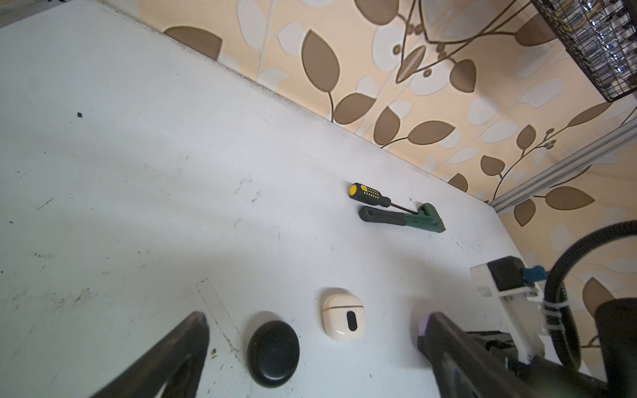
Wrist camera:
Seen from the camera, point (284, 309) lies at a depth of 24 centimetres.
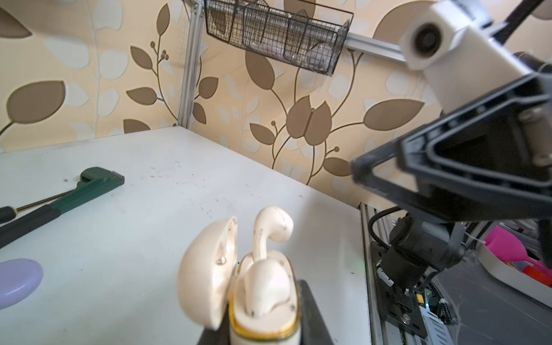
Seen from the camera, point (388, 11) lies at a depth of 57 centimetres.
